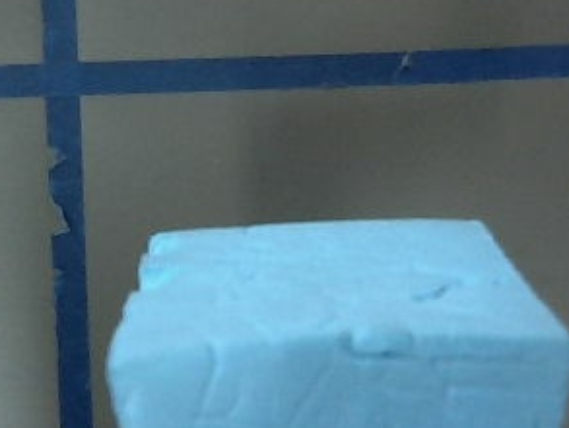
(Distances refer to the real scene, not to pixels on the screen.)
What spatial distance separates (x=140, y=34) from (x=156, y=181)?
0.143 ft

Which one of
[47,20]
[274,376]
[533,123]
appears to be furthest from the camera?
[533,123]

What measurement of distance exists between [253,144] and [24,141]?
0.220 ft

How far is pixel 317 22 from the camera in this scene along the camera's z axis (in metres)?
0.260

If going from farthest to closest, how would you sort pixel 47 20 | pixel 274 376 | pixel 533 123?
pixel 533 123 > pixel 47 20 > pixel 274 376

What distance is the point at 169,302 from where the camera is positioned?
0.135 metres

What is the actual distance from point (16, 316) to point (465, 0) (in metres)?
0.164

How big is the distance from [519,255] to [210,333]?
0.178 metres

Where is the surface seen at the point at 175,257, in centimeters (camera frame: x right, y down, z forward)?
(-1.8, 0.7, 14.9)

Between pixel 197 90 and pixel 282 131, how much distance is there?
2.8 centimetres

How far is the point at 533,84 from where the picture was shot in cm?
27.1

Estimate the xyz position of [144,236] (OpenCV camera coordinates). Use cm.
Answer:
(-4.2, 0.7, 27.0)

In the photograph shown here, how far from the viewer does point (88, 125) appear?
0.855 feet

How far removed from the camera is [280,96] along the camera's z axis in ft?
0.867

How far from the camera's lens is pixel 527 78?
27.0cm

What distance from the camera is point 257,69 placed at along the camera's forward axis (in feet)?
0.858

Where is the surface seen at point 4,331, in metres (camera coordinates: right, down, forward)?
(-0.084, 0.035, 0.273)

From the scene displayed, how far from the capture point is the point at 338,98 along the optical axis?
266mm

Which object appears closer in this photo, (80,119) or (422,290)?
(422,290)

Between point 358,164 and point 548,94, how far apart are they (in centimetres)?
6.1

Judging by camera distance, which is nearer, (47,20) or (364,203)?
(47,20)

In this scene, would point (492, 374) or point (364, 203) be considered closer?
point (492, 374)

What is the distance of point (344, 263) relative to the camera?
0.145m
